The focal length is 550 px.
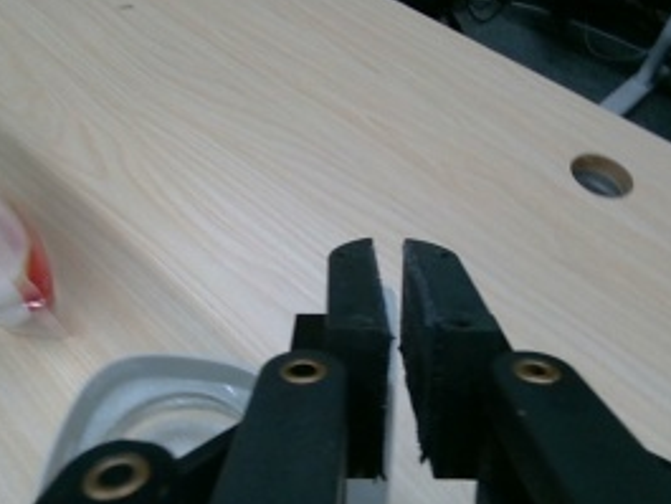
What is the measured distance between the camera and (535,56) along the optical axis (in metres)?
1.63

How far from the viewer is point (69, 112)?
0.43m

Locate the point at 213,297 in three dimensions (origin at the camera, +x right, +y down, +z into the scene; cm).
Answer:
(-7.4, 2.8, 33.5)

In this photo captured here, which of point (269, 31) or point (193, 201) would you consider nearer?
point (193, 201)

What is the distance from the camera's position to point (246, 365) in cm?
30.9

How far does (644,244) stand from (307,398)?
1.286 feet

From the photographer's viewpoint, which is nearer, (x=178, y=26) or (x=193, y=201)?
(x=193, y=201)

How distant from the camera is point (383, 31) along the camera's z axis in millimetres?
532

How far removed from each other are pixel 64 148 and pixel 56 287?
0.12 metres

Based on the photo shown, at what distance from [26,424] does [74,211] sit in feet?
0.48

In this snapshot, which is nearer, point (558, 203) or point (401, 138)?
point (558, 203)

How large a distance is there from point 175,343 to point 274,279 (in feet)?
0.23

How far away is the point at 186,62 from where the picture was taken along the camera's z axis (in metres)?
0.48

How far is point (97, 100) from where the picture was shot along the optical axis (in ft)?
1.44

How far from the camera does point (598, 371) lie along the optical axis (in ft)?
1.06

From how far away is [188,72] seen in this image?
0.47 metres

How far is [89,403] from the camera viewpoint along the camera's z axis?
290 mm

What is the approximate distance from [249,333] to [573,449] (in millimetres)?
278

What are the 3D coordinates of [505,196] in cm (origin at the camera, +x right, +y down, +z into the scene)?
(12.6, -4.1, 40.6)

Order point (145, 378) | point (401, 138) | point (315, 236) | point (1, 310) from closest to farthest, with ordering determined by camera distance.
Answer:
point (1, 310) < point (145, 378) < point (315, 236) < point (401, 138)

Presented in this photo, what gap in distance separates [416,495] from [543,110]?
1.135ft

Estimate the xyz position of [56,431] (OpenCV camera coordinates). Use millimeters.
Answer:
(-142, 91, 280)

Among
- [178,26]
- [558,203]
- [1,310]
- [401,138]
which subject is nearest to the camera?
[1,310]
